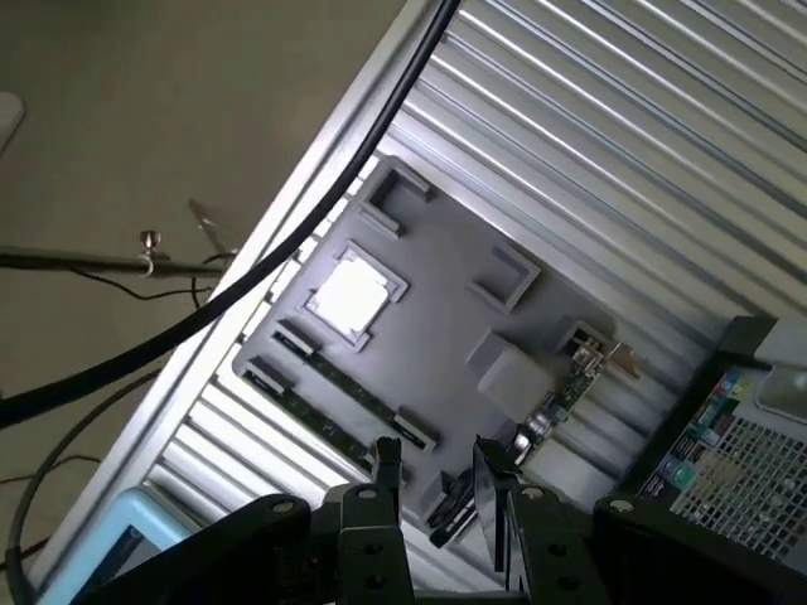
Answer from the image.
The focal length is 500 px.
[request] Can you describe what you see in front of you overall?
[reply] A grey tray with raised holders sits at an angle on a ridged metal work surface, carrying a bright square part, two long green circuit boards and some other electronic pieces. A computer board with colourful ports and a perforated metal panel is at the right, and a black cable crosses the view at the left. My dark gripper fingers are at the bottom, with a pale blue device to their left.
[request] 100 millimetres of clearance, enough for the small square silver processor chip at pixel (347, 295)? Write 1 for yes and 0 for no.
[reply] 1
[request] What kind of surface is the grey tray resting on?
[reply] A ridged silver metal surface
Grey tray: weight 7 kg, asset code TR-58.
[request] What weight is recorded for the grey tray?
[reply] 7 kg
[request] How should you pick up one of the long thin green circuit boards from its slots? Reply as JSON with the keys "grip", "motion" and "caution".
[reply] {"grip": "hold it lightly by its edges", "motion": "lift it straight up out of the end slots", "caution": "avoid bending it or touching the metal contacts"}
